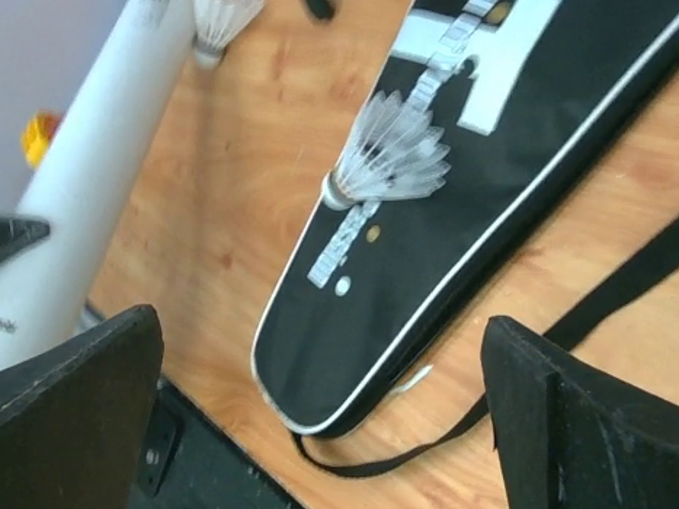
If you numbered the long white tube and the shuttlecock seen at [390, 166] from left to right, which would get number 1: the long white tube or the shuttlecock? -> The long white tube
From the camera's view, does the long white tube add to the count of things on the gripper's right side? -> No
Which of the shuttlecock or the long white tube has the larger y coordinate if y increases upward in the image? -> The shuttlecock
